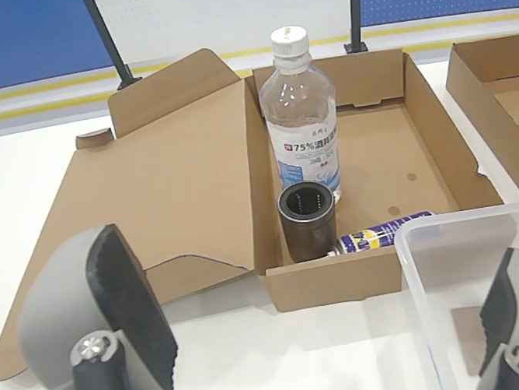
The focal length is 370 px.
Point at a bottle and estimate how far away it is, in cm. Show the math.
Location: (299, 95)
Opposite edges: (293, 27), (302, 180)
Apparent size = √((302 − 293)² + (180 − 27)²) = 153 px
Real size ≈ 13.2 cm
Depth = focal length × real size / apparent size = 370 × 13.2 / 153 = 31.9 cm
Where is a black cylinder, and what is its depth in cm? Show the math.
Location: (306, 206)
Opposite edges: (282, 226), (334, 214)
Apparent size = √((334 − 282)² + (226 − 214)²) = 53 px
Real size ≈ 4.7 cm
Depth = focal length × real size / apparent size = 370 × 4.7 / 53 = 32.8 cm
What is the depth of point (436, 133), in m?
0.430
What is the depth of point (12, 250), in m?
0.421
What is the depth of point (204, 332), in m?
0.338
